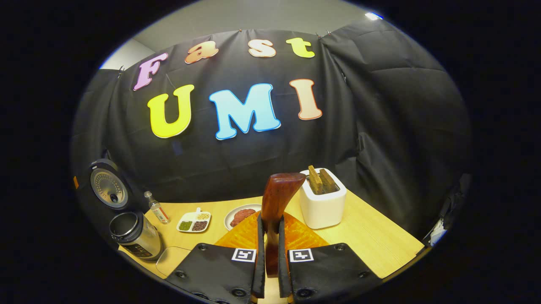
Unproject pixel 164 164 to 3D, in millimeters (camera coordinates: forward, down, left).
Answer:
(660, 75, 683)

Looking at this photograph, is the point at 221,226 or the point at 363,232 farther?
the point at 221,226

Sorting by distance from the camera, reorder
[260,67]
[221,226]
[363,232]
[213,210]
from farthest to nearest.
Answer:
[260,67]
[213,210]
[221,226]
[363,232]

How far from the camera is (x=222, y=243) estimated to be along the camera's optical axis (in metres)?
0.073

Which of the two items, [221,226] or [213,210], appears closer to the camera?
[221,226]

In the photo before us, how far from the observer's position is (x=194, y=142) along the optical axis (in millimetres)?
682

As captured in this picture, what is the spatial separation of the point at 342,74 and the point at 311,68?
25.6 cm

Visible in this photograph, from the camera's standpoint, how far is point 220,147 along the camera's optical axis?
28.21 inches

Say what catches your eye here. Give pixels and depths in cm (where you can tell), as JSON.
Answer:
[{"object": "small bottle", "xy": [156, 207]}, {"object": "wooden table", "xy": [372, 236]}, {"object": "white chopstick holder", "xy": [323, 204], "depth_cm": 32.2}, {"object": "plate", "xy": [229, 218], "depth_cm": 49.9}, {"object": "open rice cooker", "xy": [135, 236]}, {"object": "wooden spoon", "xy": [277, 198], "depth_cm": 10.0}]

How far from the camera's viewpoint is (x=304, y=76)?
28.10 inches

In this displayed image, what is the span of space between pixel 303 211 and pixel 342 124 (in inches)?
25.53

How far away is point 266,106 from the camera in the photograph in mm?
712

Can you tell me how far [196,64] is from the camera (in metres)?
0.587

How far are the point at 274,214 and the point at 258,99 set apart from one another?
72.3 cm

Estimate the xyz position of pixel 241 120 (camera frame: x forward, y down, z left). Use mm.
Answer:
(707, -214, 164)

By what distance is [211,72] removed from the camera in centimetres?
62.0

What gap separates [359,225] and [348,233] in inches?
2.15

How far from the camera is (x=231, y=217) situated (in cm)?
51.1
